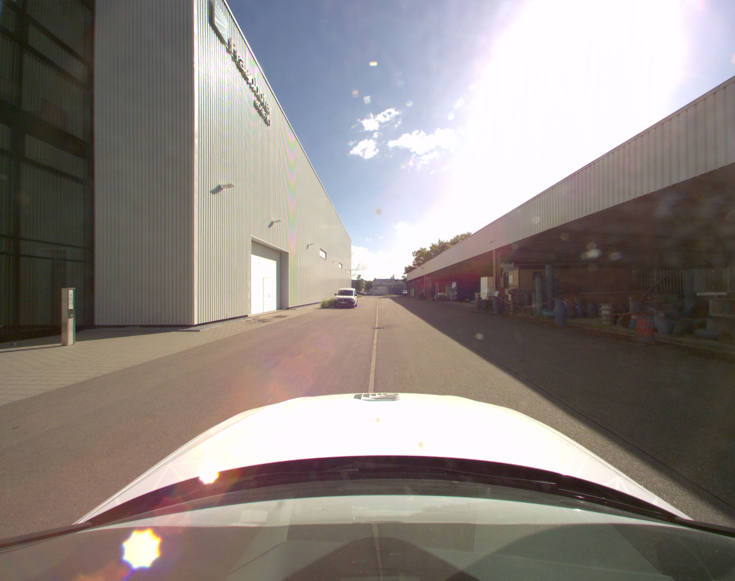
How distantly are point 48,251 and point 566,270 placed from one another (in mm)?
26328

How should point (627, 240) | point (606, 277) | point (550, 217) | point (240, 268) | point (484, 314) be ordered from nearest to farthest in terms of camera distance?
point (550, 217) < point (240, 268) < point (484, 314) < point (606, 277) < point (627, 240)

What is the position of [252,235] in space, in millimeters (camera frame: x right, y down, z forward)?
(-6588, -2872, 15066)

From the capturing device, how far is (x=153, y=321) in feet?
34.1

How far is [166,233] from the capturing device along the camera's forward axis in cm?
1040

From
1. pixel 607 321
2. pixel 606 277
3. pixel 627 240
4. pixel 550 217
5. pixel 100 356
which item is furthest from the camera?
pixel 627 240

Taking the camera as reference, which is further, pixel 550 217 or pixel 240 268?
pixel 240 268

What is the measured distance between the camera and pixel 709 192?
1094 cm

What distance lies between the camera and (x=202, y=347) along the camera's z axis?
23.3 ft

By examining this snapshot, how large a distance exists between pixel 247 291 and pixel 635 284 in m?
25.6

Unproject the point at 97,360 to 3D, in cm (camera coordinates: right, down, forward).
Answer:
(-578, 149, 578)

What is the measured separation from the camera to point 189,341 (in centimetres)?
784

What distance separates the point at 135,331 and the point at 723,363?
1570 cm

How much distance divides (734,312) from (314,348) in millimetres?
10601

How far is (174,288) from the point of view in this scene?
33.9ft

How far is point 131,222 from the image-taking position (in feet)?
34.2

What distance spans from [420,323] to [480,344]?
17.0ft

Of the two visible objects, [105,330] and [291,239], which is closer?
[105,330]

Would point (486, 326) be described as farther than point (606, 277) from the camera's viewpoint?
No

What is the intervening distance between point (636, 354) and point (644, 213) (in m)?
12.1

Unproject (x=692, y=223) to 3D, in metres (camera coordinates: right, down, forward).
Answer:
(17.24, -3.49, 14.82)

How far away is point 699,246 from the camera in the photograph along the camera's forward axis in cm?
1857

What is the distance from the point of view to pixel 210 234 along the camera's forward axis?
11.4 metres
